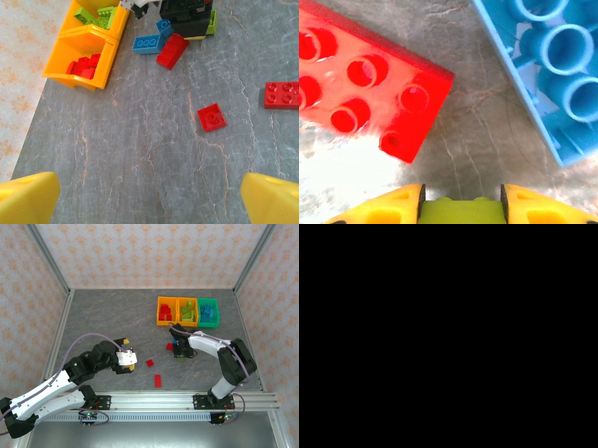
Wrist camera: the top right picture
How distant is the red lego at x=352, y=84 from the gripper fingertips? Answer in a sentence.
Answer:
From the end effector fingertips to the red lego at x=352, y=84 it is 0.061 meters.
Would you say the upside-down blue lego at x=567, y=61 is left or right of the gripper? Answer in a sentence.
Answer:
To reach the upside-down blue lego at x=567, y=61, the hand has to go right.
wrist camera: gripper needs up or down to point at the upside-down blue lego at x=567, y=61? Answer in a sentence.
Answer:
Per the wrist feed, pointing the jaws at the upside-down blue lego at x=567, y=61 needs a move up.
